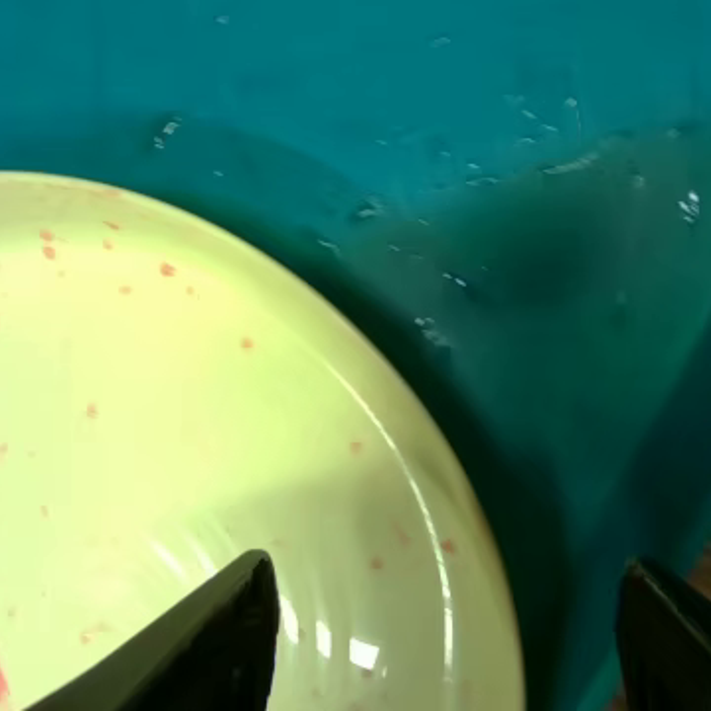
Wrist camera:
(1) How far must the arm move sideways so the gripper is aligned with the white plate @ (x=109, y=403)? Use a full sentence.
Solution: For the fingers to line up with the white plate @ (x=109, y=403), the hand should shift 6.7 cm left.
(2) Teleop check — nudging the hand 2 cm forward, would it still be short of the white plate @ (x=109, y=403)? Return a boolean.
Solution: true
